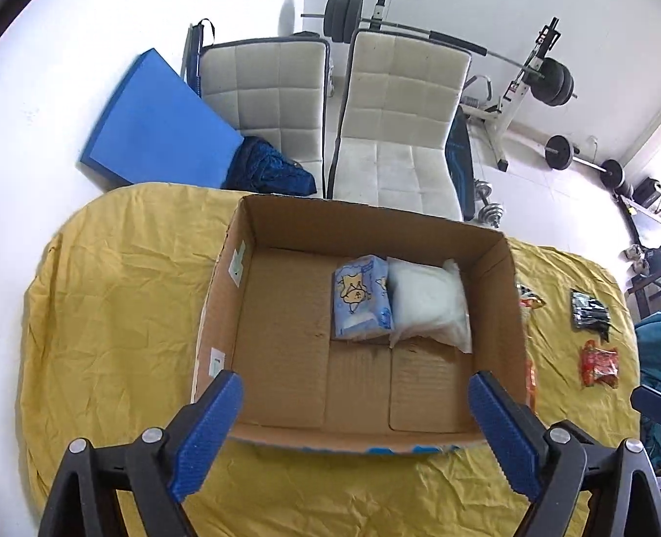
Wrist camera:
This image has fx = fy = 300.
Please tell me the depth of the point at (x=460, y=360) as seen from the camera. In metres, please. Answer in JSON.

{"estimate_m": 0.365}

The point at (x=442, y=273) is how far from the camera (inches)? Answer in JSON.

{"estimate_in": 14.2}

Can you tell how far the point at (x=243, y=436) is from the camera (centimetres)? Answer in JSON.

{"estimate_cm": 22.7}

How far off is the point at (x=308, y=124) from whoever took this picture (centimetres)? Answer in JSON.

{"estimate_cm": 83.3}

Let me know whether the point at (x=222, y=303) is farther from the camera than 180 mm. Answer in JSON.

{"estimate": true}

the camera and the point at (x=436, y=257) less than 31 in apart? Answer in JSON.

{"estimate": true}

